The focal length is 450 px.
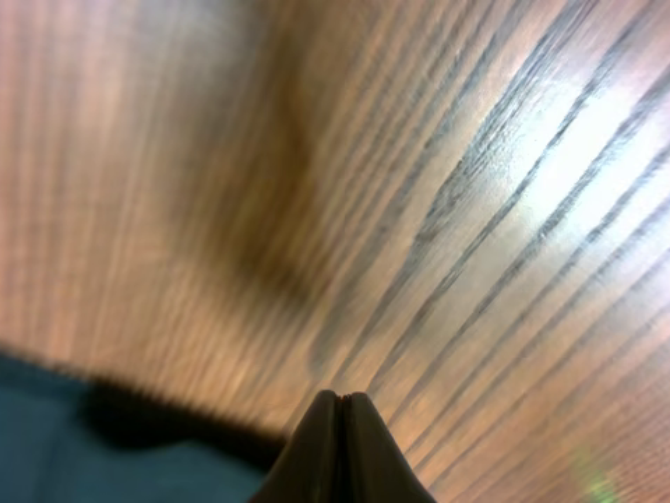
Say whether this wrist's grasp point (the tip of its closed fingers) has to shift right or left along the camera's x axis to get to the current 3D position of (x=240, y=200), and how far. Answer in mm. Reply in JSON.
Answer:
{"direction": "left", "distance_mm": 21}

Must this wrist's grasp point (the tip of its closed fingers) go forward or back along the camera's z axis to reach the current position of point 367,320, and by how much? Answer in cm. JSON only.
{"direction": "forward", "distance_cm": 2.2}

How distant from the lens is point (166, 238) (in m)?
0.10

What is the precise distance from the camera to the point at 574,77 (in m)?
0.08

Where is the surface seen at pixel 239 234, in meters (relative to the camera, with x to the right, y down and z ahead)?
(-0.022, -0.004, 0.103)

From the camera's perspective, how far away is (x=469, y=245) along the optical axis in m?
0.10

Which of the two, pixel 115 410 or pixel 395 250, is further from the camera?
pixel 115 410

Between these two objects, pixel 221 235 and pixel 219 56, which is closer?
pixel 219 56

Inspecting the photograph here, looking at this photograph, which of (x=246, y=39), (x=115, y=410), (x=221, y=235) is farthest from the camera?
(x=115, y=410)

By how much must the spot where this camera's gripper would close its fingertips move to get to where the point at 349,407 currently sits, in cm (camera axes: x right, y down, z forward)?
(0.2, -0.6, -1.2)

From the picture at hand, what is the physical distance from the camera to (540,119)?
0.09m

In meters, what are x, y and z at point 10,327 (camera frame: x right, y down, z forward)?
(-0.087, 0.020, 0.121)

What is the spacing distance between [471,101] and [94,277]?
95 mm

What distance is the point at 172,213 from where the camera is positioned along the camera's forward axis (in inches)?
3.95

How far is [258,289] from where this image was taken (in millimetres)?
112

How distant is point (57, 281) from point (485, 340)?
4.32 inches

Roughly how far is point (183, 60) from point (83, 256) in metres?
0.06

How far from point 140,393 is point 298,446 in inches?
3.37

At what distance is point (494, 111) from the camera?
8.5cm

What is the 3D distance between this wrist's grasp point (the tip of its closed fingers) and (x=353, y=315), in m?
0.03

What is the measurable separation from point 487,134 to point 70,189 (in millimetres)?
88

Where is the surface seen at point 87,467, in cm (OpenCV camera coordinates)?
(-8.6, 7.5, 15.6)

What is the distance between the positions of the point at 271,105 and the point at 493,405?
0.349 feet

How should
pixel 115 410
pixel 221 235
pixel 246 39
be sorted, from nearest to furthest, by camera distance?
pixel 246 39, pixel 221 235, pixel 115 410

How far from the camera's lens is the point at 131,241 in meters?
0.10

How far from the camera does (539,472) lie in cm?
15.4
